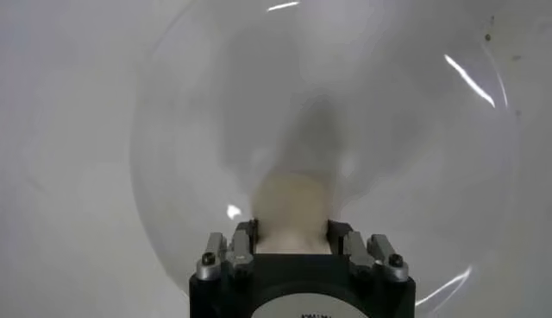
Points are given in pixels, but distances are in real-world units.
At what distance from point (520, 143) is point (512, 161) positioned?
17 millimetres

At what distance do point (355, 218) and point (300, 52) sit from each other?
0.153 meters

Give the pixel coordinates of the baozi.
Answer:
[291,207]

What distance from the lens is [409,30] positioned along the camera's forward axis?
0.774ft

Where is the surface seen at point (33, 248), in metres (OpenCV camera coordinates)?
(-0.228, 0.082, 0.260)

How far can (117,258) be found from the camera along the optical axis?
25.9 cm

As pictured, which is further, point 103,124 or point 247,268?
point 103,124

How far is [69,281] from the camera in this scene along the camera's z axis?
0.854 feet

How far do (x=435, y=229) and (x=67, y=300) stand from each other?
0.344m

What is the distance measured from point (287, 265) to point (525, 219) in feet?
0.789

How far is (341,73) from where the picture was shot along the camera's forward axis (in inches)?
9.66

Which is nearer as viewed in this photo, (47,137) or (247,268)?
(247,268)

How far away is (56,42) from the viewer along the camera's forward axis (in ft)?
0.840

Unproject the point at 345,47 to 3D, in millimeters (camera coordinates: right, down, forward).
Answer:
(57, -96, 242)

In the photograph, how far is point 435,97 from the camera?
9.53 inches

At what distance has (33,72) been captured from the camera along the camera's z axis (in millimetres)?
257

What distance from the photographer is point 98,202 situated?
25.9 centimetres

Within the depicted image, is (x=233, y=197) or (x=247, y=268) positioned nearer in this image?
(x=247, y=268)
